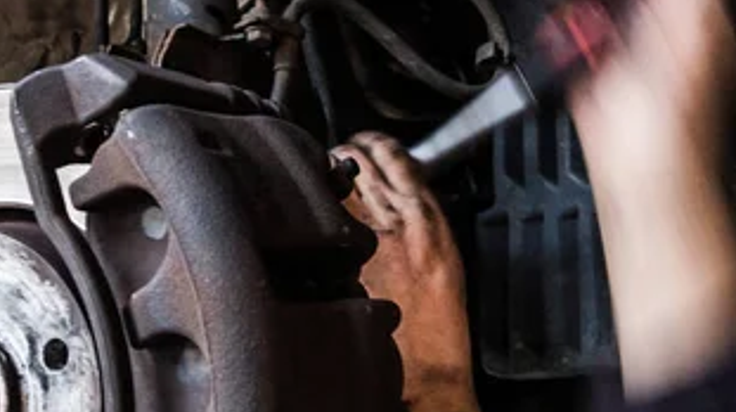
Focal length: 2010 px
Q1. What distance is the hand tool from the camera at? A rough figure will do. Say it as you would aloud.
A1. One thousand forty-four millimetres.

